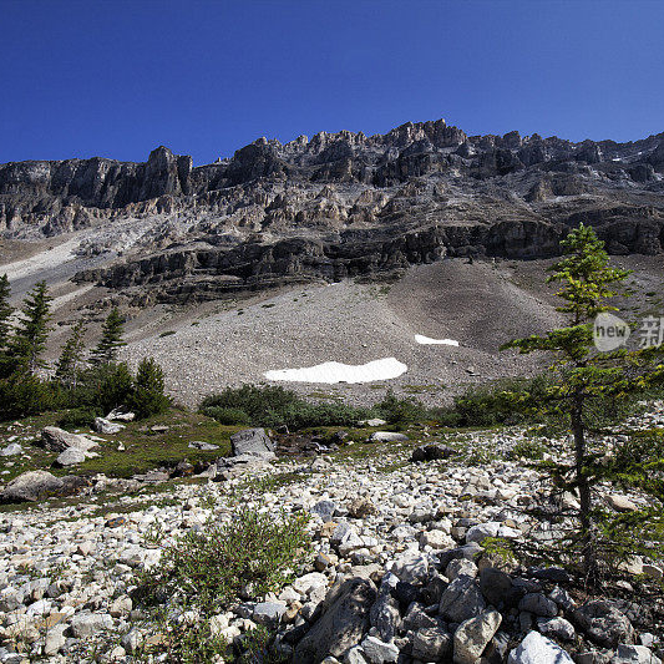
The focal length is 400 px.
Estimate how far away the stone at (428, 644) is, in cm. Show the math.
Edges: (410, 642), (450, 642)
True size ≈ 32.8 cm
Apparent size = 450 - 410 = 40 px
Depth = focal length × true size / apparent size = 400 × 32.8 / 40 = 328.0 cm
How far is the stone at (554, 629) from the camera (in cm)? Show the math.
Edges: (536, 622), (576, 636)
True size ≈ 33.8 cm
Apparent size = √((576 - 536)² + (636 - 622)²) = 42 px
Depth = focal length × true size / apparent size = 400 × 33.8 / 42 = 321.9 cm
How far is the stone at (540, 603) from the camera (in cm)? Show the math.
Edges: (520, 599), (558, 612)
True size ≈ 35.2 cm
Apparent size = √((558 - 520)² + (612 - 599)²) = 40 px
Depth = focal length × true size / apparent size = 400 × 35.2 / 40 = 352.0 cm
